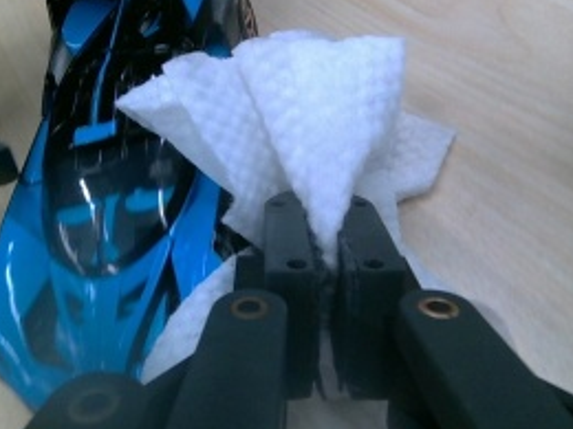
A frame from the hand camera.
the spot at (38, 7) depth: 222mm.
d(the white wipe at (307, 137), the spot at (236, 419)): 57mm.
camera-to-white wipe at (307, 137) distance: 92mm.
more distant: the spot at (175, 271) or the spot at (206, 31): The spot at (206, 31).
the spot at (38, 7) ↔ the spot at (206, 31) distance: 140mm.
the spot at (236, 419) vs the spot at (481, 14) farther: The spot at (481, 14).
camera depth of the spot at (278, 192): 96mm.
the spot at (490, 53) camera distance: 140mm.
